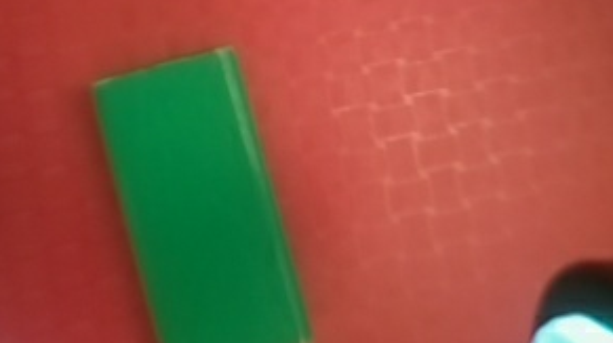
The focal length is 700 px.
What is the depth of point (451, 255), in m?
0.15
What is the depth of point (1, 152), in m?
0.15
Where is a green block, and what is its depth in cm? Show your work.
Location: (178, 123)
Endpoints: (131, 236), (273, 197)
Size in the image = sqrt((273 - 131)^2 + (236 - 197)^2) = 147 px
Physical size ≈ 2.9 cm
Depth = focal length * physical size / size in the image = 700 * 2.9 / 147 = 13.8 cm
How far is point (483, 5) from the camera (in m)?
0.16
